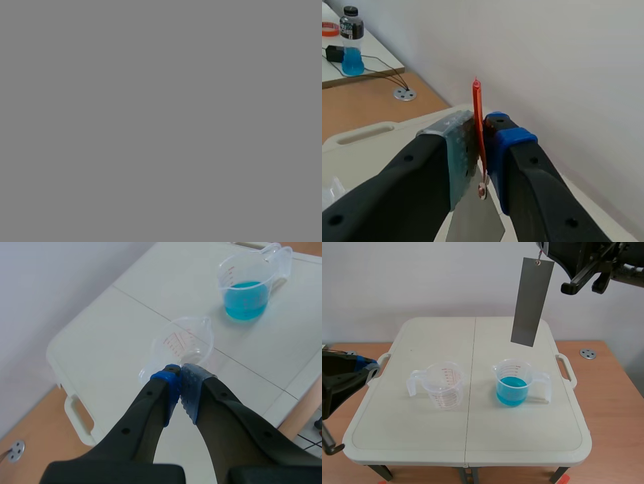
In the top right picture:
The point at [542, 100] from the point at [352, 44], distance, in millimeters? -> 656
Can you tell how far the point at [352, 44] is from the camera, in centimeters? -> 103.2
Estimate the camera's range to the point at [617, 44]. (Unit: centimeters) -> 58.4
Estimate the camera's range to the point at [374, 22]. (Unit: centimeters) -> 131.0
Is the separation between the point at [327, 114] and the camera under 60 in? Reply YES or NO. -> YES
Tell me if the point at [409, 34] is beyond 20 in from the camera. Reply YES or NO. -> YES
